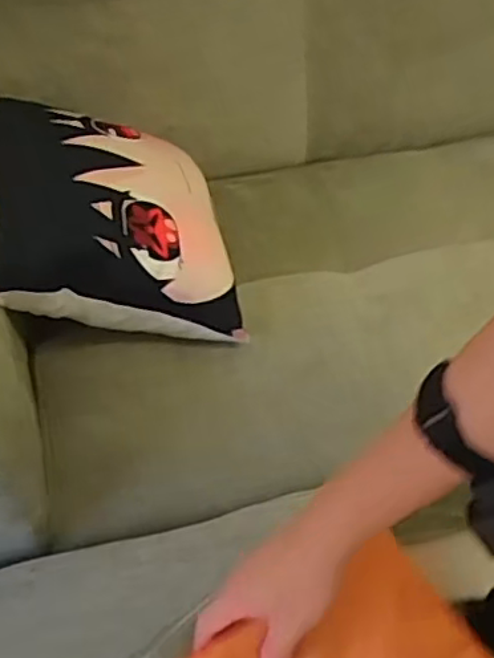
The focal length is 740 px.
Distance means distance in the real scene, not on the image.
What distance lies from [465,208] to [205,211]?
1.577 feet

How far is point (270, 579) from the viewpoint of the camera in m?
0.487

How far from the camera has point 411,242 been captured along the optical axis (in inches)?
47.62

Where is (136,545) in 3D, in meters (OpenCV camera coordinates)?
(-0.124, 0.244, 0.828)

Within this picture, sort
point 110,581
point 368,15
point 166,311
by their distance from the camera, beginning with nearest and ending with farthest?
point 110,581 → point 166,311 → point 368,15

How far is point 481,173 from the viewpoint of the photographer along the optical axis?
1237mm

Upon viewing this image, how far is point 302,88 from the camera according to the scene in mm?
1179

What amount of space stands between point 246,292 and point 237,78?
345 mm

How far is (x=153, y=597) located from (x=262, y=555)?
1.087 ft

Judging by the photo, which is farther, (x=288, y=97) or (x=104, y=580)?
(x=288, y=97)

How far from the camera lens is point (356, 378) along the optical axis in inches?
39.98

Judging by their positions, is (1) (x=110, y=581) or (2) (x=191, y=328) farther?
(2) (x=191, y=328)

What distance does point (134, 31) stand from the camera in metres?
1.047

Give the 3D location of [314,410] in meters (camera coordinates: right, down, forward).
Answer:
(0.090, 0.110, 0.998)

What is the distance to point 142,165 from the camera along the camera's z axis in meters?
0.959

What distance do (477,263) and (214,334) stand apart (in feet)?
1.325

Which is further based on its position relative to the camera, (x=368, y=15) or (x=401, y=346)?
(x=368, y=15)

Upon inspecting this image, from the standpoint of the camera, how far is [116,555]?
0.820 metres

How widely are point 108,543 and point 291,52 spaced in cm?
76.4

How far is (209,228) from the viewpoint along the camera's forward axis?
3.155 ft

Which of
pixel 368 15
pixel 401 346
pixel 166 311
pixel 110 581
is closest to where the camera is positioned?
pixel 110 581

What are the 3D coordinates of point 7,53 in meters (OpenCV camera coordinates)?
(-0.327, -0.375, 1.021)

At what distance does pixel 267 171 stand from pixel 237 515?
60.8cm
